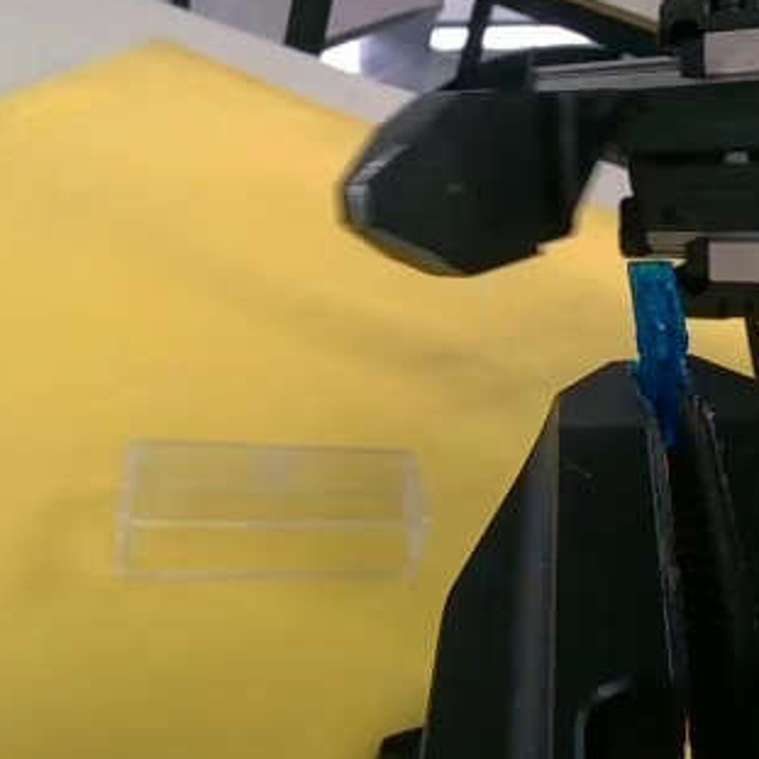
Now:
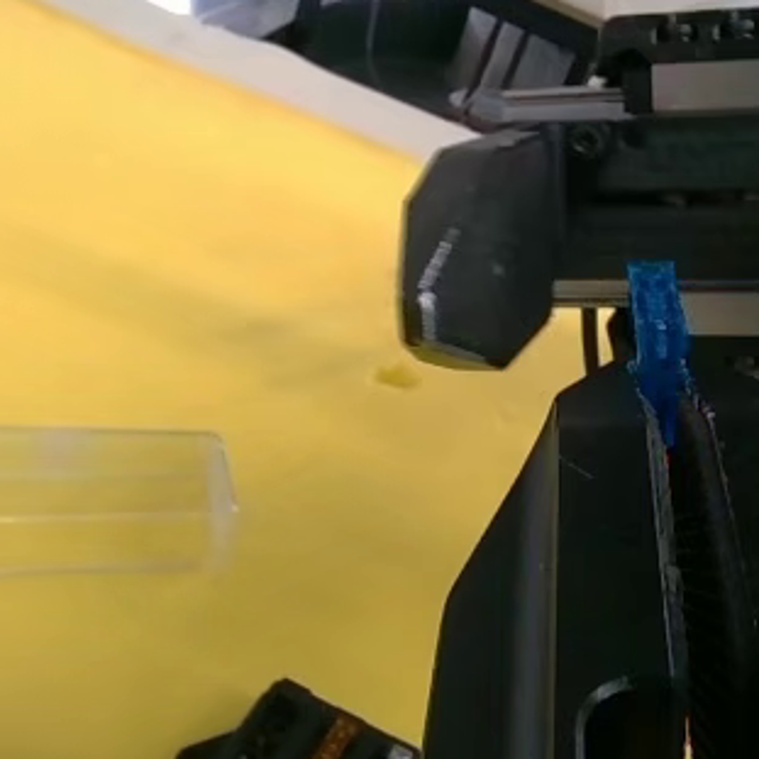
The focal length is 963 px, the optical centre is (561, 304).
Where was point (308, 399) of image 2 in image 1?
[490, 422]
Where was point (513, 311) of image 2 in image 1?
moved
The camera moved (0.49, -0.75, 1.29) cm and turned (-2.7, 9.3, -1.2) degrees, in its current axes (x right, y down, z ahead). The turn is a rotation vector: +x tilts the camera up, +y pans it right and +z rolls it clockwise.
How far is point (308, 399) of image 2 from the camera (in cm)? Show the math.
Match in image 1: (490, 422)
Lens distortion: small
With the camera's turn undone = (490, 422) rotated by (2.7, -9.3, 1.2) degrees = (328, 375)
Shift in y = 375 - 399 = -24 px
Pixels from centre = 375 - 304 = 71 px
Depth = (focal length × move down - pixels from centre × move ahead) / shift = (963 × (-0.75) - 71 × 1.29) / (-24) = (-722.25 - 91.59) / (-24) = -813.84 / (-24) = 33.9 cm
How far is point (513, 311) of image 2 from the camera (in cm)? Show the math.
Match in image 1: it moved, so can't triangulate
Estimated depth ≈ 13.3 cm
